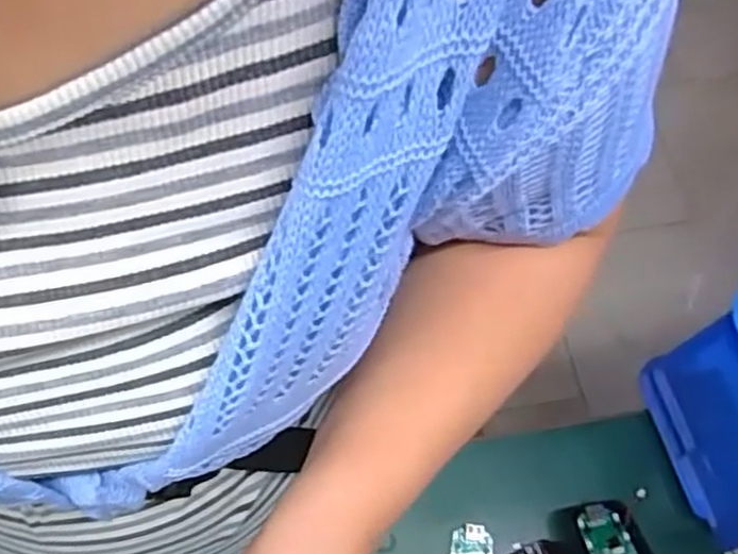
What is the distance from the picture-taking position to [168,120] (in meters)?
0.175

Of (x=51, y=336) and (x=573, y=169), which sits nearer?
(x=51, y=336)

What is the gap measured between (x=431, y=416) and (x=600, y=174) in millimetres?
103

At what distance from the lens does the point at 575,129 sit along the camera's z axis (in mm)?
252

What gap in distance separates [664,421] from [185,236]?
49.3 centimetres

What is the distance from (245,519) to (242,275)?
0.204 metres

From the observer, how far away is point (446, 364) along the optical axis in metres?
0.293

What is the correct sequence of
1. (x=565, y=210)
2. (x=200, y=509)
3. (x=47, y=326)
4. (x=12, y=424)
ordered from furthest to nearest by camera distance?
1. (x=200, y=509)
2. (x=565, y=210)
3. (x=12, y=424)
4. (x=47, y=326)

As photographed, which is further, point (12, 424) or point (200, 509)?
point (200, 509)

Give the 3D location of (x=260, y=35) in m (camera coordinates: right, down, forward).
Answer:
(-0.026, -0.053, 0.174)

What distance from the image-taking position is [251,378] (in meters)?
0.215

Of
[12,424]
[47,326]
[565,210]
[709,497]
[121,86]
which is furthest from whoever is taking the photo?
[709,497]

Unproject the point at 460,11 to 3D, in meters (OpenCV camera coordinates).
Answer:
(0.019, -0.059, 0.185)

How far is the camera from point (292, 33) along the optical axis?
17.8cm

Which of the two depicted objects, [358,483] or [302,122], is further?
[358,483]

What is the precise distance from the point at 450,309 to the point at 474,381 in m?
0.030

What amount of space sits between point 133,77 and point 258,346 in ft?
0.260

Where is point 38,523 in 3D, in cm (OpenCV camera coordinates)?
(-15.8, 11.7, 32.0)

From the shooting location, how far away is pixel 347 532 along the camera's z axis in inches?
9.55

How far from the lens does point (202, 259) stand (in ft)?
0.658

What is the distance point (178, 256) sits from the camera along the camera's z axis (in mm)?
197

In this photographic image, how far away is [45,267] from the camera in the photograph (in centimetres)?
18.6

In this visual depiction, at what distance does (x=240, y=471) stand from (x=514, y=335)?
14.5 centimetres
